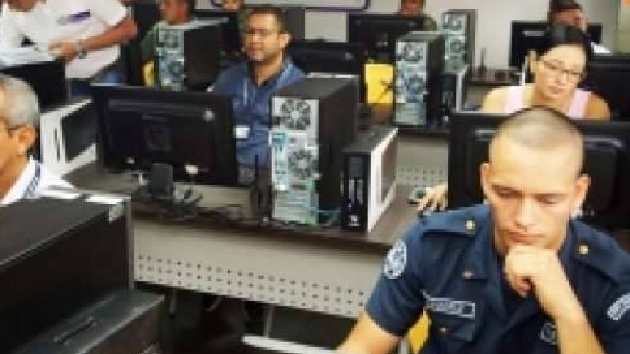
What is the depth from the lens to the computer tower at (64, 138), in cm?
282.4
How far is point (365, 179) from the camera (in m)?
2.32
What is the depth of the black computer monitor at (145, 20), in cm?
615.6
